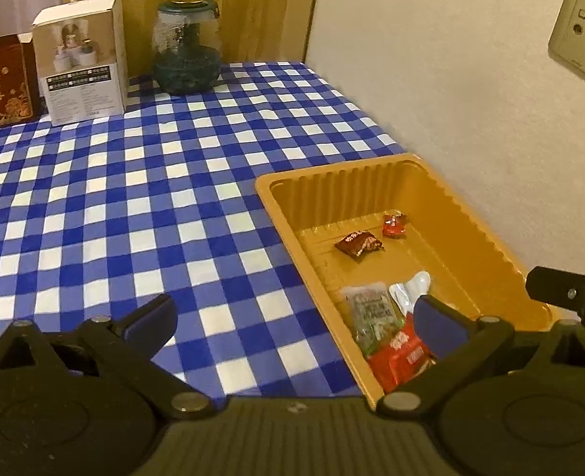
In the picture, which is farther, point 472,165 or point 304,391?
point 472,165

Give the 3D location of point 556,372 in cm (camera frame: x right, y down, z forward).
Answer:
(5.7, 3.1, 6.0)

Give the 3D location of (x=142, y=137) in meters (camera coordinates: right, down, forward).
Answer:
(-0.226, -0.147, 0.496)

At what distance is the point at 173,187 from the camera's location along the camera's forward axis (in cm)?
43.1

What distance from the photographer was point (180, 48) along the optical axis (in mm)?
519

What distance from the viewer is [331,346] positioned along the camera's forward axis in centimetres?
31.4

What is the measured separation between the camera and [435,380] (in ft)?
0.221

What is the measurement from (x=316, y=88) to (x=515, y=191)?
0.439 m

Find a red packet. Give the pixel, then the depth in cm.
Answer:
(399, 357), 24.9 cm

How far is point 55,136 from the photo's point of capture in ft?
1.558

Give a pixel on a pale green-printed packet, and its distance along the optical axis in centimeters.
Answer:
(370,311), 31.5 centimeters

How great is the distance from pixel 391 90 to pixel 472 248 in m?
0.320

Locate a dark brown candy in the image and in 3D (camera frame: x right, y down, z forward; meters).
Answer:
(357, 244), at (0.070, 0.007, 0.384)

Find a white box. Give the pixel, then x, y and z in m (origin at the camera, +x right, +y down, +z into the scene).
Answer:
[82,58], at (-0.322, -0.266, 0.435)

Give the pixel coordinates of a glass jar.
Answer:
(186, 46)

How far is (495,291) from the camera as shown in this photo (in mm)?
337

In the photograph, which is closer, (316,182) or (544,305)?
(544,305)

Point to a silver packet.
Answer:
(412, 289)

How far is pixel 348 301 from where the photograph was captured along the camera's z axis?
327mm

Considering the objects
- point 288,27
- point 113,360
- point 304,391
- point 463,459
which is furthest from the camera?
point 288,27

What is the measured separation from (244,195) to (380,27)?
376 mm

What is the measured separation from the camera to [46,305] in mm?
295

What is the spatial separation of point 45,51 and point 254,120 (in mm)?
365
